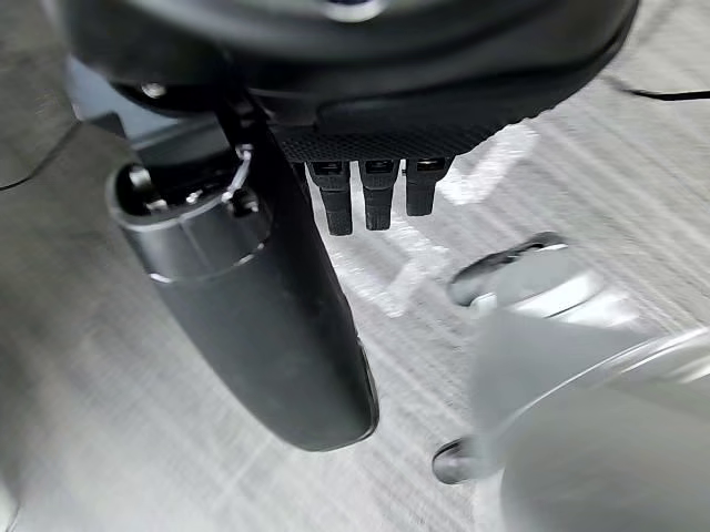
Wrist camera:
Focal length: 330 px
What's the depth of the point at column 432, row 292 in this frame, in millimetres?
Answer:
about 598 mm
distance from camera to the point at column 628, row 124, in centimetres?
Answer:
about 53.5 cm
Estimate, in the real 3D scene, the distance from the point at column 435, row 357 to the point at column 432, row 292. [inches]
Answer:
about 4.6 in
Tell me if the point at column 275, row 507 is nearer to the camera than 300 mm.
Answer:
no
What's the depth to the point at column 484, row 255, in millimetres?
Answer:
about 576 mm
